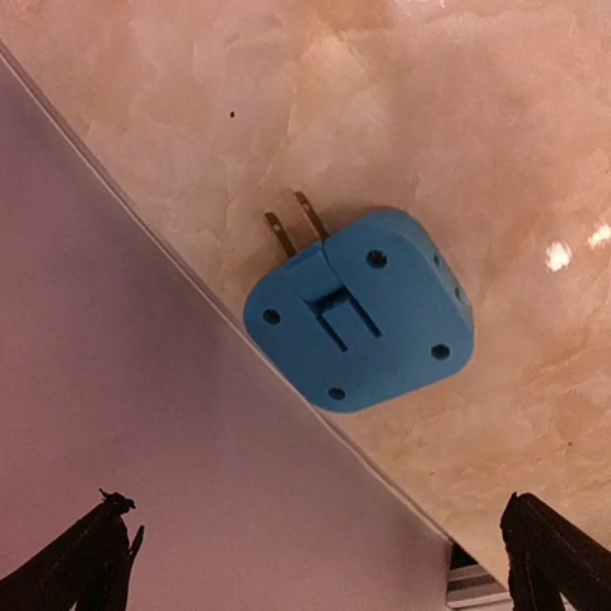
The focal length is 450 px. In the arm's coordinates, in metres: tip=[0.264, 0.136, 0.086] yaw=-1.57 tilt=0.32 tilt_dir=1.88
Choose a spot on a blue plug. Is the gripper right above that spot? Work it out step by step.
Blue plug: pixel (363, 318)
Going straight down, the gripper lands at: (369, 365)
Error right in the picture: about -0.003 m
Error up in the picture: about 0.018 m
Picture right, in the arm's axes = (cos(yaw), sin(yaw)) = (cos(-1.57), sin(-1.57)) = (0.001, -1.000)
Picture up, in the arm's axes = (-sin(yaw), cos(yaw)) = (1.000, 0.001)
Move = error right * picture right + error up * picture up = -0.003 * (0.001, -1.000) + 0.018 * (1.000, 0.001) = (0.018, 0.003) m
New position = tip + move = (0.264, 0.136) + (0.018, 0.003) = (0.282, 0.139) m
Length of the move = sqrt(0.018^2 + 0.003^2) = 0.018 m
Lined up (within 0.02 m)? 0.018 < 0.02, so yes
